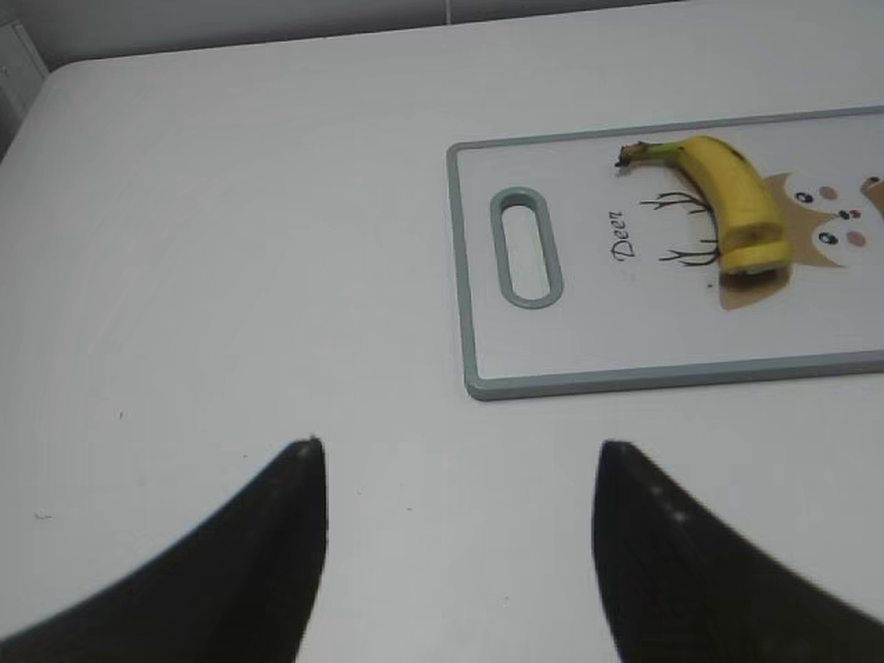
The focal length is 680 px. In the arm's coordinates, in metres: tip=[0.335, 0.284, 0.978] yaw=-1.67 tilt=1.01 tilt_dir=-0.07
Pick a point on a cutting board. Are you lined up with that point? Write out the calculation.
Cutting board: at (478, 375)
Going straight down, the gripper lands: below the picture
Error right in the picture ≈ 0.007 m
Error up in the picture ≈ 0.165 m
Picture right, in the arm's axes = (cos(yaw), sin(yaw)) = (cos(-1.67), sin(-1.67)) = (-0.099, -0.995)
Picture up, in the arm's axes = (-sin(yaw), cos(yaw)) = (0.995, -0.099)
Move = error right × picture right + error up × picture up = 0.007 × (-0.099, -0.995) + 0.165 × (0.995, -0.099) = (0.163, -0.023) m
Target = tip + move = (0.335, 0.284) + (0.163, -0.023) = (0.498, 0.261) m
Length of the move = √(0.163² + (-0.023)²) = 0.165 m
Lined up (within 0.02 m)? 0.165 ≥ 0.02, so no
